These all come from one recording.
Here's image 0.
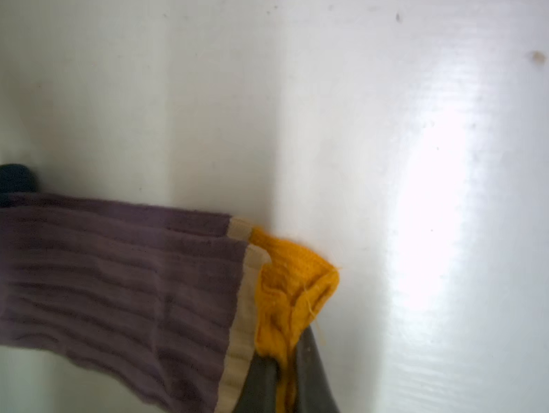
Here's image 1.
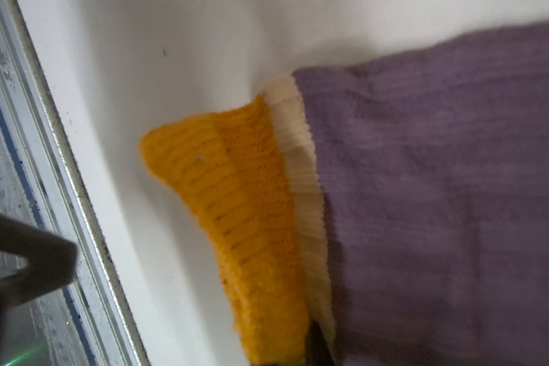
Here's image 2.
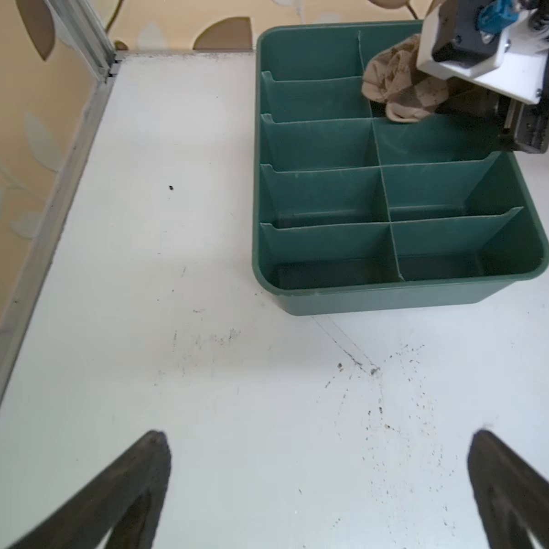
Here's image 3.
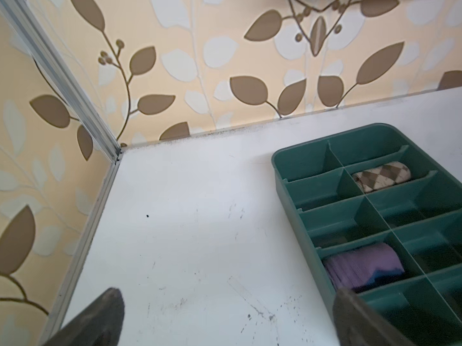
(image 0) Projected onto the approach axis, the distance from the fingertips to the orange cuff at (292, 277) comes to 0.2 inches.
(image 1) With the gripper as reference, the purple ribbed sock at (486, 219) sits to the right.
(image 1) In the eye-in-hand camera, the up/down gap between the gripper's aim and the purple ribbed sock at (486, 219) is 2.1 inches up.
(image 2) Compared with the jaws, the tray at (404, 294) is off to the right.
